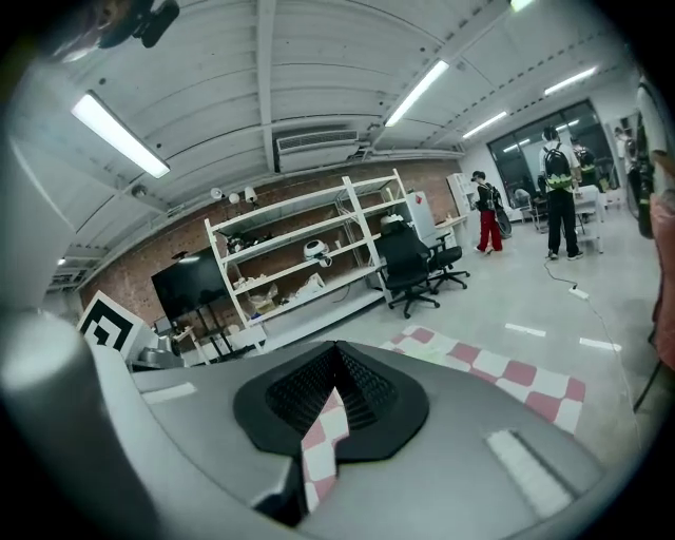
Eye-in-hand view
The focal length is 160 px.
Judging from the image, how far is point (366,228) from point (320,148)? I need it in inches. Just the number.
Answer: 55.8
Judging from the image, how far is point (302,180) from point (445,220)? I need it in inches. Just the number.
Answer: 132.0
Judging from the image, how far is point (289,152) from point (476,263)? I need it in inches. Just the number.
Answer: 135.4
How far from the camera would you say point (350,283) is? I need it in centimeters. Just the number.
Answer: 274.7
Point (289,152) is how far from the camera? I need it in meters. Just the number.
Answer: 1.931
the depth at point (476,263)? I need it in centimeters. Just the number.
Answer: 222.6
